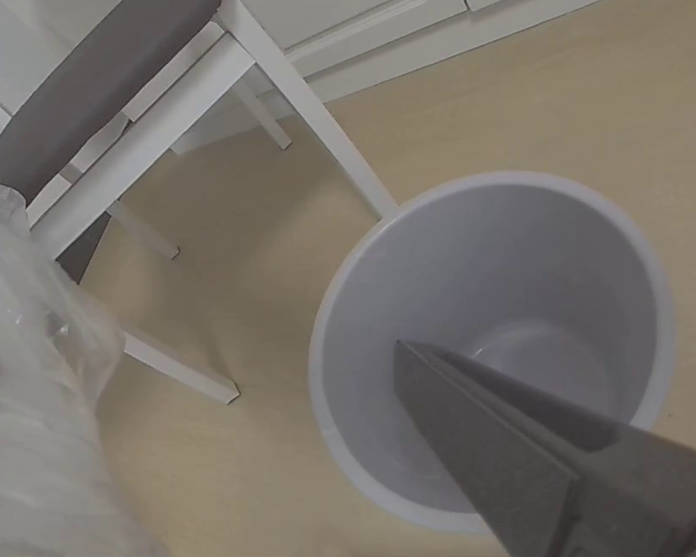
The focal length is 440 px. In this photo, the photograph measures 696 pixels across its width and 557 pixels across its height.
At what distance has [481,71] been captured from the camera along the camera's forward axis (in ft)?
2.314

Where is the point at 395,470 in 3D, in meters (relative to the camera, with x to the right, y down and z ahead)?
(0.036, 0.127, 0.310)

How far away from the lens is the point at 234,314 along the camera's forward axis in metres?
0.726

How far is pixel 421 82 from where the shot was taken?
0.763 metres

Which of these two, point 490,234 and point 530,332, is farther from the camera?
point 530,332

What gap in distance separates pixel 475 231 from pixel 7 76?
3.680 ft

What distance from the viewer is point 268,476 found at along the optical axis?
565 millimetres

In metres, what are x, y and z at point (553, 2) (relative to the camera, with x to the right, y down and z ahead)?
(0.365, -0.401, 0.634)

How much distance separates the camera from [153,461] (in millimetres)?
650

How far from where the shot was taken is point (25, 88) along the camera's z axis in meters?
0.845

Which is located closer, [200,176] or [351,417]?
[351,417]

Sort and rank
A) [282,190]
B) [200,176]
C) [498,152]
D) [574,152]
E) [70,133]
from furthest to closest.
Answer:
[200,176], [282,190], [498,152], [574,152], [70,133]

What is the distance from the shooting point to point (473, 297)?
43.6 centimetres

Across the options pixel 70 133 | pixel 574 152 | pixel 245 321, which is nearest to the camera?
pixel 70 133

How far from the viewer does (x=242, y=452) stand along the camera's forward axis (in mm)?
598

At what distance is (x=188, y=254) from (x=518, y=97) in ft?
2.153

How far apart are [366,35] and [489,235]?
507mm

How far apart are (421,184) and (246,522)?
1.677 ft

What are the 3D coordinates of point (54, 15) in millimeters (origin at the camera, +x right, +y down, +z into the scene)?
(-576, -519, 646)

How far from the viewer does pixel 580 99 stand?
0.588m

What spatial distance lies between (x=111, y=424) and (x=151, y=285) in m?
0.294

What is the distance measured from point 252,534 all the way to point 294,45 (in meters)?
0.759
